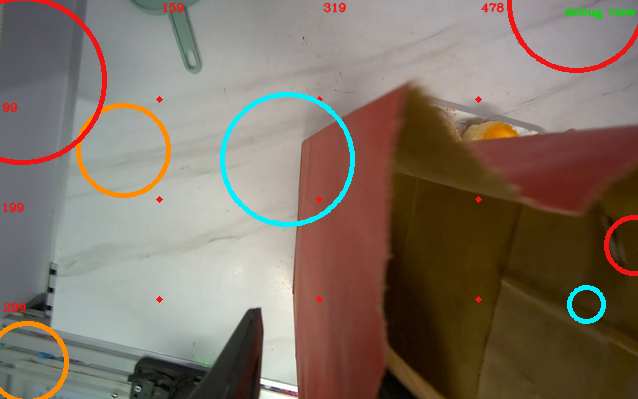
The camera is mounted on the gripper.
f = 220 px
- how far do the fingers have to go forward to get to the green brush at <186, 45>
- About 30.3 centimetres.
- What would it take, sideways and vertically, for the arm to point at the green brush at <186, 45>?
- Left by 17.6 centimetres, then up by 12.3 centimetres.
